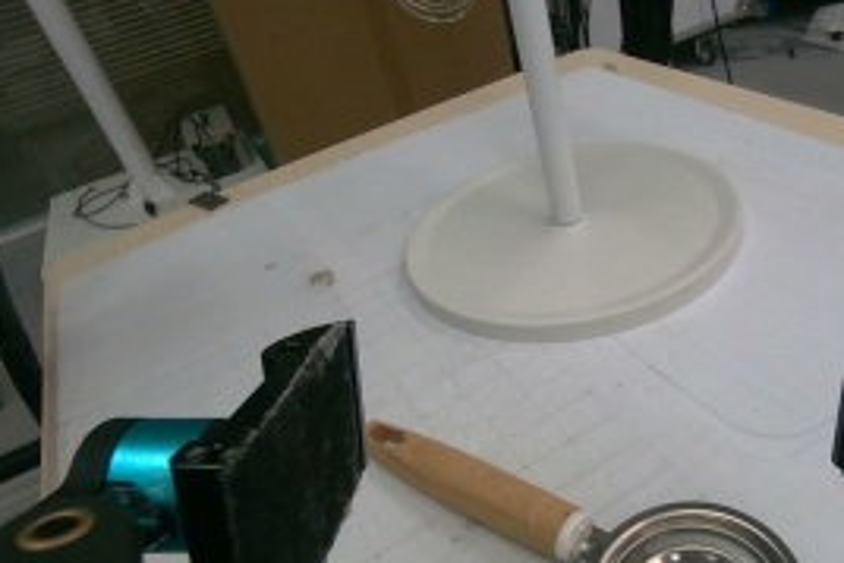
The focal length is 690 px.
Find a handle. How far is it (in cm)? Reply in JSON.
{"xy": [521, 511], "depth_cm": 25.1}
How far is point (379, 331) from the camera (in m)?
0.391
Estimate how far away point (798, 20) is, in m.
2.533
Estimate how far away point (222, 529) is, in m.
0.065
